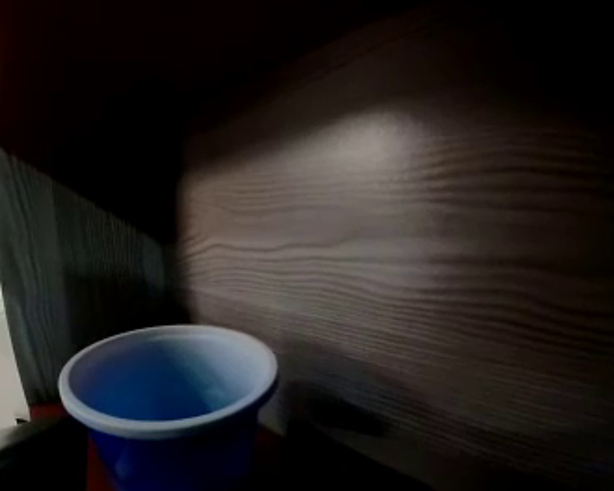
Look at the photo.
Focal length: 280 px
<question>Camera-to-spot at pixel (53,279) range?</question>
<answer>5.5 in.</answer>
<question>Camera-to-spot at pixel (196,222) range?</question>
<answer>7.4 in.</answer>
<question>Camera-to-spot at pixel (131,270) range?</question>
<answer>7.6 in.</answer>
